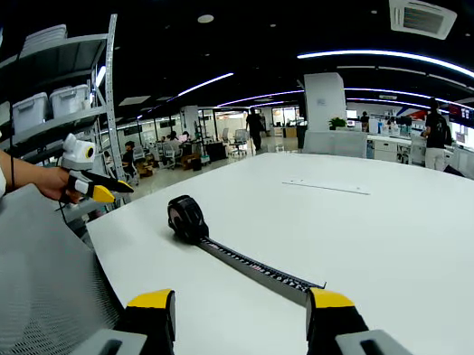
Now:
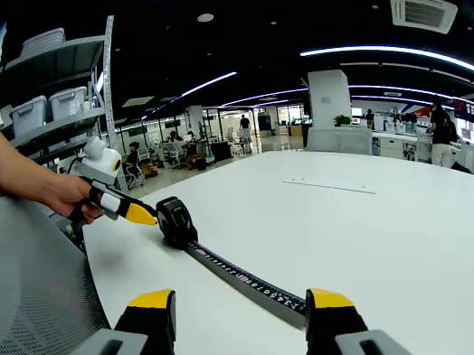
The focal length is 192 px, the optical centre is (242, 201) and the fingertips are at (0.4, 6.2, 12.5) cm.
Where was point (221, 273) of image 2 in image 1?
[235, 264]
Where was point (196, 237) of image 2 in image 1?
[207, 232]
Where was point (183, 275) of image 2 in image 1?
[197, 267]
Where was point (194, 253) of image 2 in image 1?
[206, 247]
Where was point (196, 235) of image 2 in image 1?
[207, 231]
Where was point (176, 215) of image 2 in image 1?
[190, 212]
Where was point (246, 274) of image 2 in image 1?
[258, 264]
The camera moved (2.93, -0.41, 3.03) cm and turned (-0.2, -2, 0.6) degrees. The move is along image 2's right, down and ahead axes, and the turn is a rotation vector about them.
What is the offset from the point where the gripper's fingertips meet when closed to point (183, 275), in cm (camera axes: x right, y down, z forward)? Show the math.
In image 1: (197, 267)
Lens distortion: too large to triangulate
Depth by eye ≈ 26.4 cm
Right of the camera ≈ -8.8 cm
Down from the camera ≈ 11.0 cm
Offset = (right, down, depth) − fingertips = (-8.8, 11.0, 26.4) − (0.4, 6.2, 12.5) = (-9.2, 4.8, 13.9) cm
If I closed now, would that point be between the fingertips? no
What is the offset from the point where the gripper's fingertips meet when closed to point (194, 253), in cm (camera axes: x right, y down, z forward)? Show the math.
In image 1: (206, 247)
Lens distortion: too large to triangulate
Depth by eye ≈ 30.2 cm
Right of the camera ≈ -7.9 cm
Down from the camera ≈ 8.5 cm
Offset = (right, down, depth) − fingertips = (-7.9, 8.5, 30.2) − (0.4, 6.2, 12.5) = (-8.3, 2.3, 17.7) cm
If I closed now, would that point be between the fingertips? no
